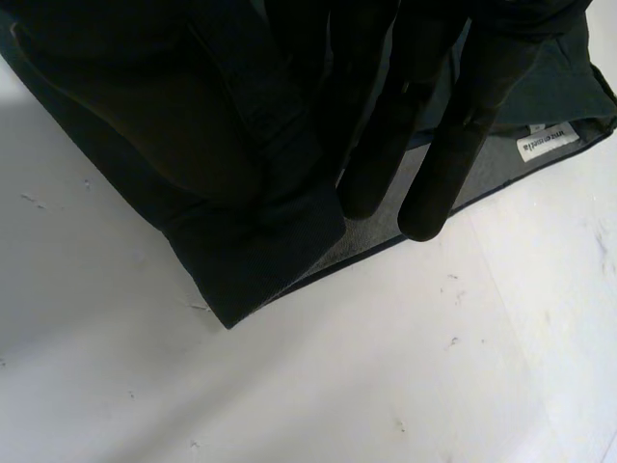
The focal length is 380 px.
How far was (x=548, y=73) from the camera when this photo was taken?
0.254 meters

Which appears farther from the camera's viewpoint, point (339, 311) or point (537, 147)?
point (537, 147)

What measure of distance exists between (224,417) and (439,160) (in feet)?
0.369

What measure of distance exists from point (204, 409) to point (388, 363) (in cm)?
8.5

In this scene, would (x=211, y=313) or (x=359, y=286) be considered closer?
(x=211, y=313)

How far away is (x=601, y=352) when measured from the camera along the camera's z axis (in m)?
0.280

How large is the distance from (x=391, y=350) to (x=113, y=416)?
11.7 centimetres

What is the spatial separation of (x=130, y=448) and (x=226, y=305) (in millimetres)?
52

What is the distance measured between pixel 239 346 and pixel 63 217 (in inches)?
2.89

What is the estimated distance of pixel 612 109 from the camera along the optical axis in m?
0.266

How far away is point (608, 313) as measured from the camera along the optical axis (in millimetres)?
299

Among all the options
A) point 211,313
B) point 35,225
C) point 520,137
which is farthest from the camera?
point 520,137

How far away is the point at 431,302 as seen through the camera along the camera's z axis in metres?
0.198

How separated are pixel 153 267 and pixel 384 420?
11.8 cm

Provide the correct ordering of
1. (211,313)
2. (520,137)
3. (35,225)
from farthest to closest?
(520,137) → (211,313) → (35,225)

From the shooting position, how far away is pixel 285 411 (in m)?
0.144

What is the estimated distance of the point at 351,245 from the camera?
17.6 cm

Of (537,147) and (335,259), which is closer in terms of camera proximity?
(335,259)

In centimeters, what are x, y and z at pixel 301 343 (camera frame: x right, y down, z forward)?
(-0.2, 4.7, 15.4)

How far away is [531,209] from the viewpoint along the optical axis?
0.269 meters

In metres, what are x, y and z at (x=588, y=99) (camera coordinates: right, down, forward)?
(0.196, -0.089, 0.260)

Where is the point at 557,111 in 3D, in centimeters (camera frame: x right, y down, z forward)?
(16.9, -7.8, 25.2)

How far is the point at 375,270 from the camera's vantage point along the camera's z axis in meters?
0.182
